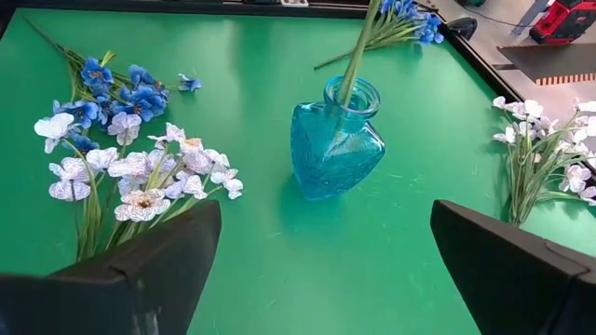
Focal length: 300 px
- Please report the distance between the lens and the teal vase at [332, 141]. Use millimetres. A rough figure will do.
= 254
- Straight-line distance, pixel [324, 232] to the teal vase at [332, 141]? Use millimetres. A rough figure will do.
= 100
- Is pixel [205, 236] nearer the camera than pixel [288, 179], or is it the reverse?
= pixel [205, 236]
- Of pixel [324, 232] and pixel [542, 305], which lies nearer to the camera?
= pixel [542, 305]
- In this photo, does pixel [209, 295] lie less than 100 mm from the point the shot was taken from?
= No.
